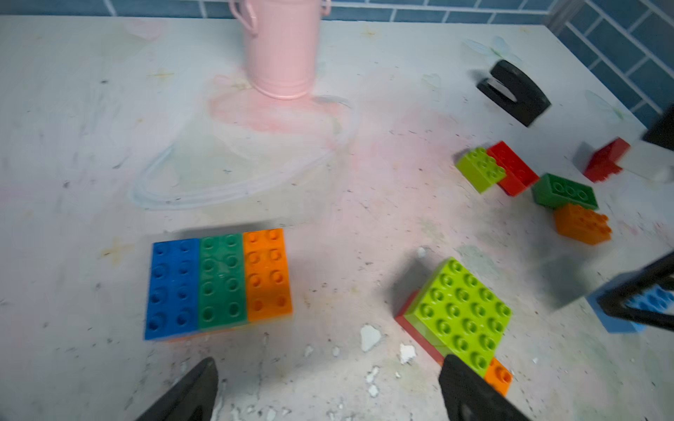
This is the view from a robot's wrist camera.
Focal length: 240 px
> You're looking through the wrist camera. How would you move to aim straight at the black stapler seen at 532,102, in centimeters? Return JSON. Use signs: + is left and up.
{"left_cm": -30.0, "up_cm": 8.1}
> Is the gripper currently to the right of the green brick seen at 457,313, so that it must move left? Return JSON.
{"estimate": false}
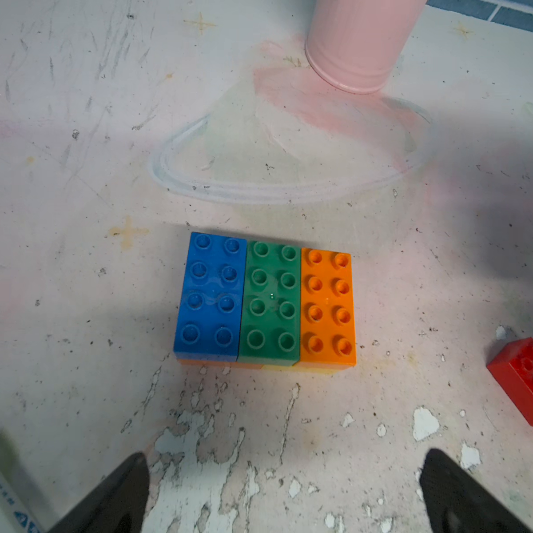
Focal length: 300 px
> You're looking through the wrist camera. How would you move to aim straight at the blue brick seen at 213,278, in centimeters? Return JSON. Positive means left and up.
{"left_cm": 4.0, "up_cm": 1.7}
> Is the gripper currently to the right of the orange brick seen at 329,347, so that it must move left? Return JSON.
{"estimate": false}
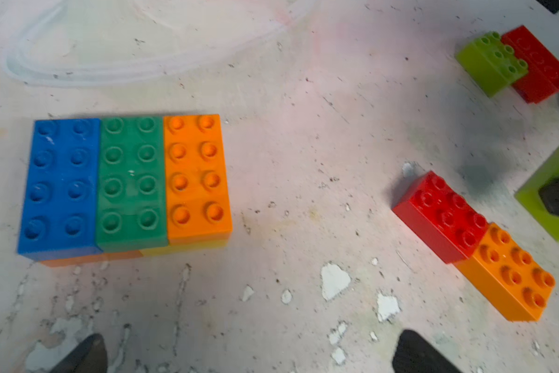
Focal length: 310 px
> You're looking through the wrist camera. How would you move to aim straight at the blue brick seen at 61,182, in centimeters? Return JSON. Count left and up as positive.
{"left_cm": 9.2, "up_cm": 1.0}
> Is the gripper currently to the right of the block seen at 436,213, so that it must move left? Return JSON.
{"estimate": false}
